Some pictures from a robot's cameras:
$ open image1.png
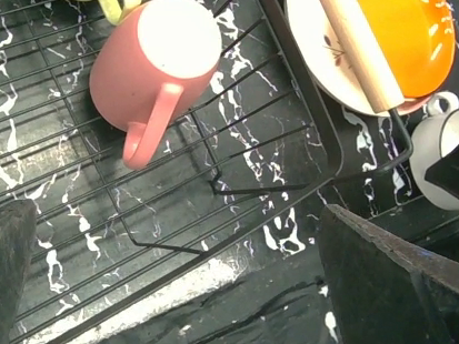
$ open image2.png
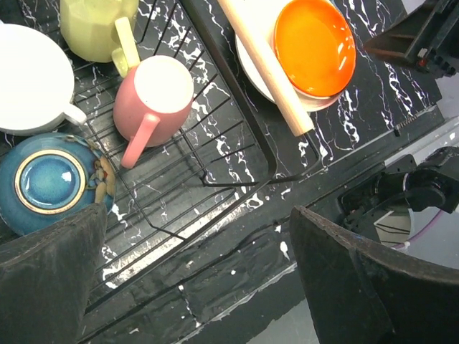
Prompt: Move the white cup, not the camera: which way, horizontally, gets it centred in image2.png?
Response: right

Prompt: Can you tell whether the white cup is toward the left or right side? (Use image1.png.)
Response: right

